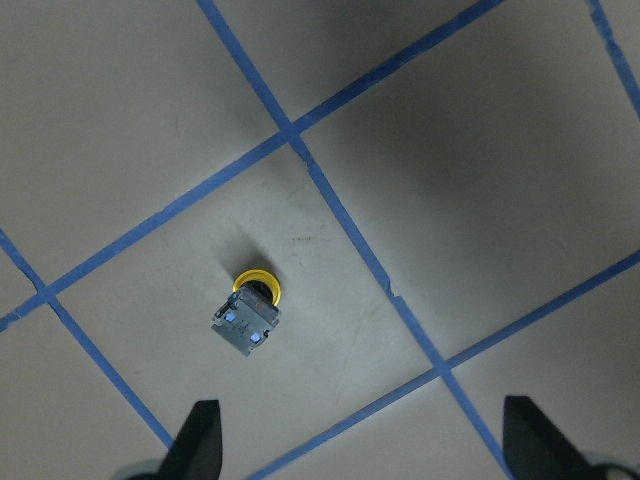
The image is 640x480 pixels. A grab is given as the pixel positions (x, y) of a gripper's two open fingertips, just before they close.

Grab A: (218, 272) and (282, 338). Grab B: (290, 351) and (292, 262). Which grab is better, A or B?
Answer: A

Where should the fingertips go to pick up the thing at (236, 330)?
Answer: [[219, 280], [280, 332]]

